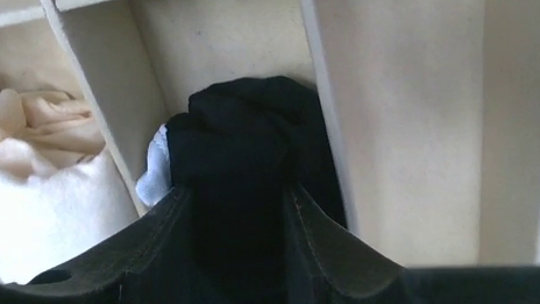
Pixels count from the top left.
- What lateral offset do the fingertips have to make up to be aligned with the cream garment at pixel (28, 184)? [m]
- 0.057 meters to the left
